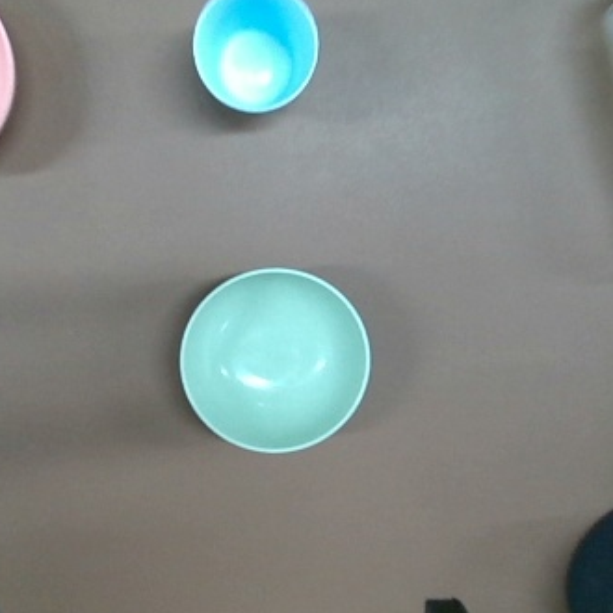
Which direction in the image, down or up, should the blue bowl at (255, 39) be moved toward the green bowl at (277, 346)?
down
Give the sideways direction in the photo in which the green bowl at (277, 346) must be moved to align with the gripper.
left
